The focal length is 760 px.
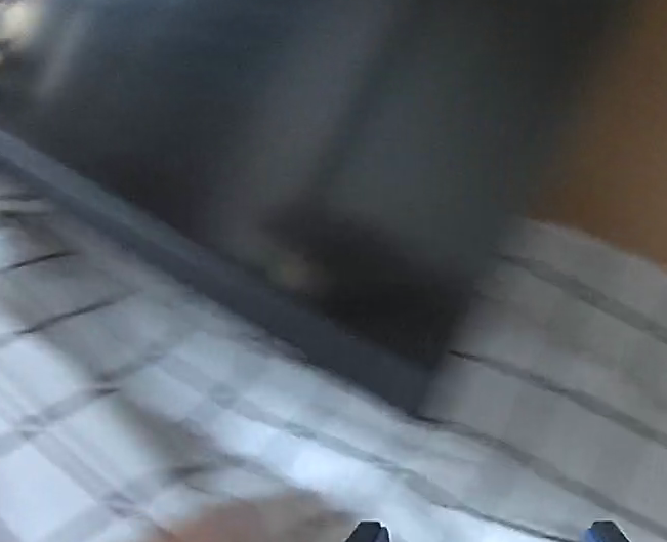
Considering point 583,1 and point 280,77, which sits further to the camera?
point 280,77

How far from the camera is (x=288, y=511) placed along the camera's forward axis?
28.5 cm

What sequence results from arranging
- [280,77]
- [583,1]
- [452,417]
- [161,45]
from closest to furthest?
[583,1] → [280,77] → [161,45] → [452,417]

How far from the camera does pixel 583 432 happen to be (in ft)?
1.083

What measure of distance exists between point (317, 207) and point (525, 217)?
7.7cm

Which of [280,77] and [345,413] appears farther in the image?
[345,413]

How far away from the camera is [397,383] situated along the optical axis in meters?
0.269

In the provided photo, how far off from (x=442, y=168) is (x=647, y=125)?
6.16 inches

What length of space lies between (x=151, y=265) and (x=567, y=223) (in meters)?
0.206

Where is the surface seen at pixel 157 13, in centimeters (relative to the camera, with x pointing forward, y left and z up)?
(32.0, 8.0, 11.3)

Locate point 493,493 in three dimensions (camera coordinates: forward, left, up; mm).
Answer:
(330, -71, -100)

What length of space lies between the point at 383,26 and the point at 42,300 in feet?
0.767

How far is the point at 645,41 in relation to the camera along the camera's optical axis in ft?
1.169

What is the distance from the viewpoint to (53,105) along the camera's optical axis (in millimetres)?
346

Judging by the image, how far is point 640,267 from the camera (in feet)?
1.187

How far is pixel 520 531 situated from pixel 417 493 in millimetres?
49

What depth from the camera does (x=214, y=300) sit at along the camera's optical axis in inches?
11.96

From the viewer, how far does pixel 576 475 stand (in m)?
0.327

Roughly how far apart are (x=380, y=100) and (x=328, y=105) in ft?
0.068

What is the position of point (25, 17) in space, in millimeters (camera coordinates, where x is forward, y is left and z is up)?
(356, 161, 130)

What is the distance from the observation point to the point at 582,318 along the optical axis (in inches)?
14.64

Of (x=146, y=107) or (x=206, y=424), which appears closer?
(x=146, y=107)

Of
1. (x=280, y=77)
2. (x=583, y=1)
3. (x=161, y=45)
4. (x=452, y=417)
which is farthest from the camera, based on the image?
(x=452, y=417)
